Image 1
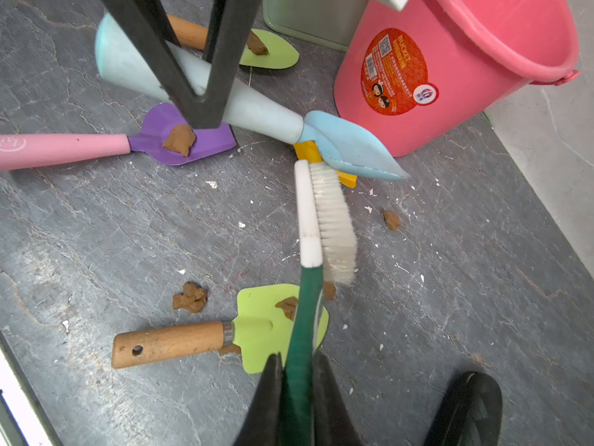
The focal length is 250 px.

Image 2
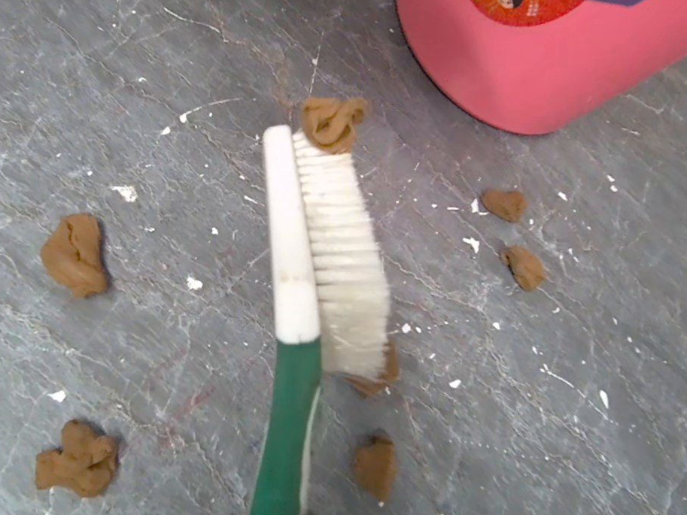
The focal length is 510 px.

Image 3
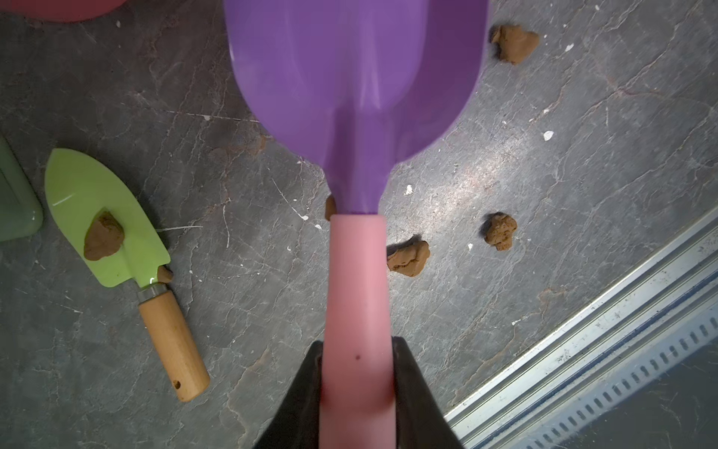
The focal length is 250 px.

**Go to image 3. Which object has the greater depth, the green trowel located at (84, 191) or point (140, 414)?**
point (140, 414)

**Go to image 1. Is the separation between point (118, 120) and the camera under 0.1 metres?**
no

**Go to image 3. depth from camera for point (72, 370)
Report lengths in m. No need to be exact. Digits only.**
0.22

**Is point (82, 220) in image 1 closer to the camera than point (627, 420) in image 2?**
yes

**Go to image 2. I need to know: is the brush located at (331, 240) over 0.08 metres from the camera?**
yes

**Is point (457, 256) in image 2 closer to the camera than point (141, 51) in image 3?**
no

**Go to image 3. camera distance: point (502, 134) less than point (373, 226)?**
no

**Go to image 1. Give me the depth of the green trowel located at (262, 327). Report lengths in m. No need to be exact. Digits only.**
0.25

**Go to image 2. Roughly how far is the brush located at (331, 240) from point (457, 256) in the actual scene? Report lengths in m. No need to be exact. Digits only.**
0.18

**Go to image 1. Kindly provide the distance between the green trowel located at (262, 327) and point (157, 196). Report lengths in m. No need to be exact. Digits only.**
0.16

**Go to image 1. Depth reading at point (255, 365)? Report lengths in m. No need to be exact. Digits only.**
0.23

